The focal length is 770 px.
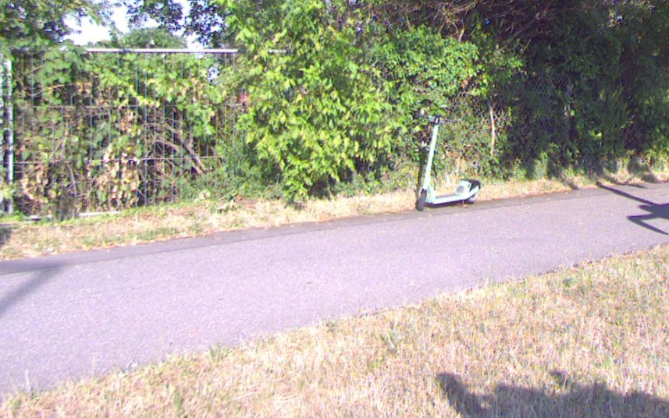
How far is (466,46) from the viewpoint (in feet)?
35.8

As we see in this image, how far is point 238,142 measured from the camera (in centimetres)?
927

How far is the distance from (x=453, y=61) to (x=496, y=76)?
0.86m

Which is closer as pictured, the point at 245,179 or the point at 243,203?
the point at 243,203

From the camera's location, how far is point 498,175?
11.7 meters

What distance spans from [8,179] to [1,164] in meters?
1.34

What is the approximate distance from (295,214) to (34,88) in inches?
146

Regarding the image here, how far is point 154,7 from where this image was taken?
11.2 metres

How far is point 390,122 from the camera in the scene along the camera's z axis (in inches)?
352

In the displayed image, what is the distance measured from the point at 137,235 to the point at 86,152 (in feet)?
9.23

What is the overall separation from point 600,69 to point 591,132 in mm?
1199

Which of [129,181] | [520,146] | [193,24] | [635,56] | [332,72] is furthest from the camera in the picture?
[635,56]

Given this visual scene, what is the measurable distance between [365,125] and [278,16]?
1802 millimetres

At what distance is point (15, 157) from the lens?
30.5 feet

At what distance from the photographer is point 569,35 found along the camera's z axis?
1286 cm

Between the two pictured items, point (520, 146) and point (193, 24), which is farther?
point (193, 24)

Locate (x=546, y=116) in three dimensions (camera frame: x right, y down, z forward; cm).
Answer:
(352, -146, 1246)

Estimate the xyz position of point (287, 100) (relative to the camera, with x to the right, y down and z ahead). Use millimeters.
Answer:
(-534, -1225, 9088)

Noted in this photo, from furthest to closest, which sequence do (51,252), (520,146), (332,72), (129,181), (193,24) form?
(193,24), (520,146), (332,72), (129,181), (51,252)

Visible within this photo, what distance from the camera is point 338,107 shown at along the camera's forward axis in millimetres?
9291

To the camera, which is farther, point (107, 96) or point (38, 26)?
point (107, 96)

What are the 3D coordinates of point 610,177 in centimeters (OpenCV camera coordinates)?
(485, -53, 1324)

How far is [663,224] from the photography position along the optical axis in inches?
347
